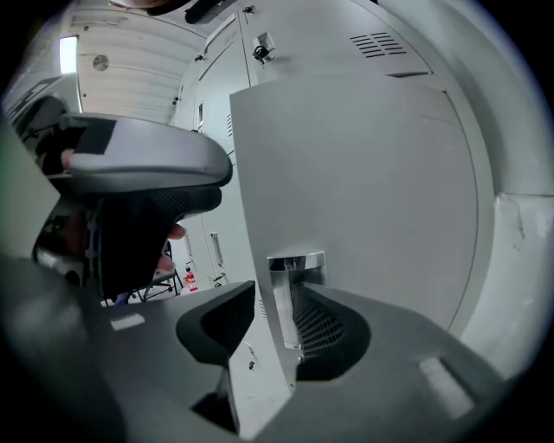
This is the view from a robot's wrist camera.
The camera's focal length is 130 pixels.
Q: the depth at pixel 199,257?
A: I'd estimate 465 millimetres.
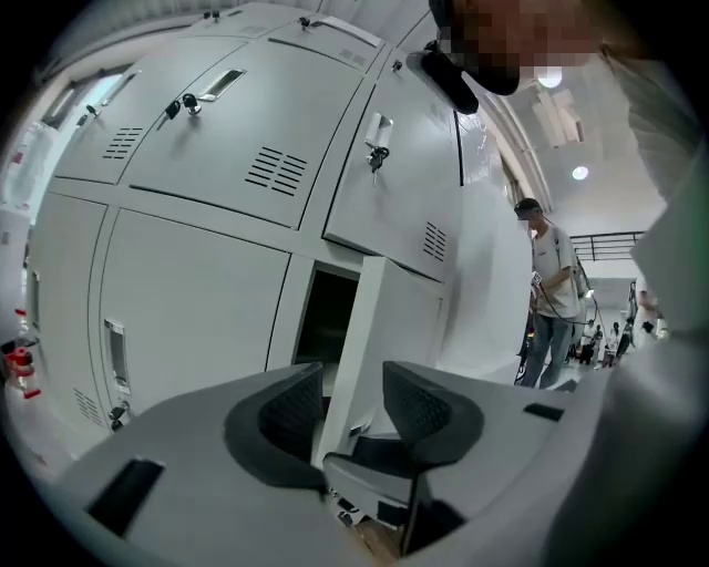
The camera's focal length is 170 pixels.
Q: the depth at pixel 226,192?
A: I'd estimate 156 millimetres.
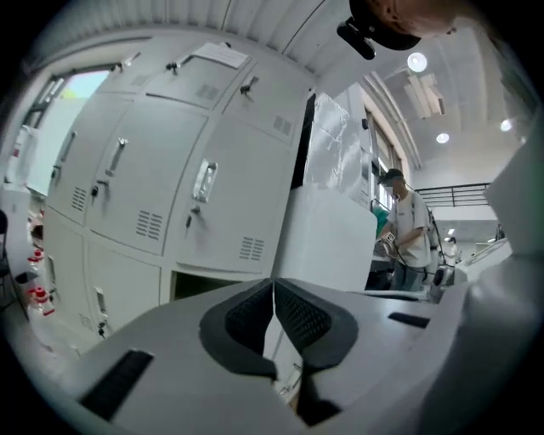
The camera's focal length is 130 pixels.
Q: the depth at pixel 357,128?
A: I'd estimate 696 millimetres.
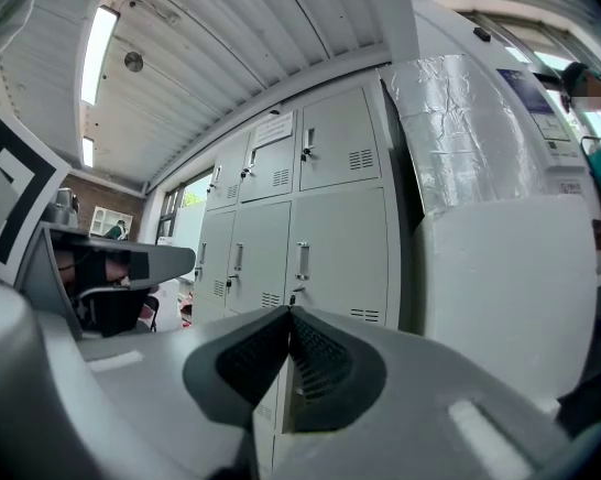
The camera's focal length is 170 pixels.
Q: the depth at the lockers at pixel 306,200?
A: I'd estimate 511 millimetres.
